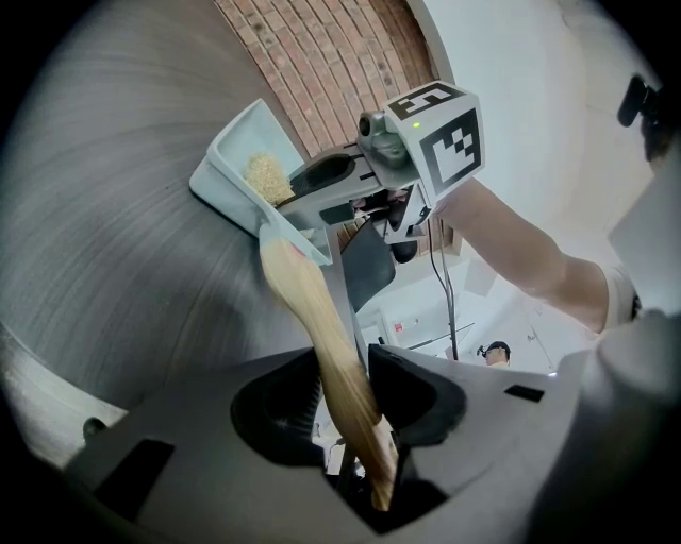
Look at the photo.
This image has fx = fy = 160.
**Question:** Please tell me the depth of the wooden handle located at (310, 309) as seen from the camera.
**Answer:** about 88 mm

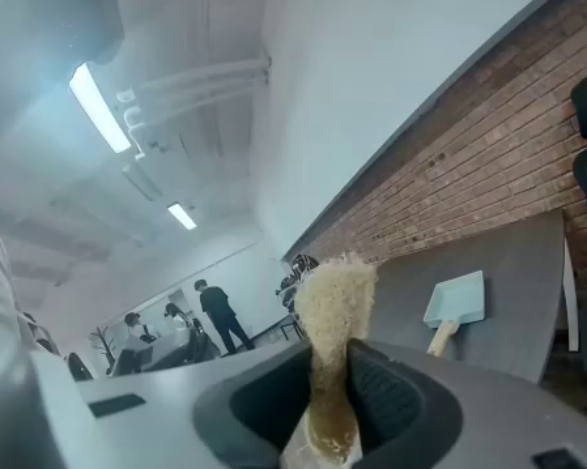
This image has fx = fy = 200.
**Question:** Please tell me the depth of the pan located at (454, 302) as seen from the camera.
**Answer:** about 438 mm

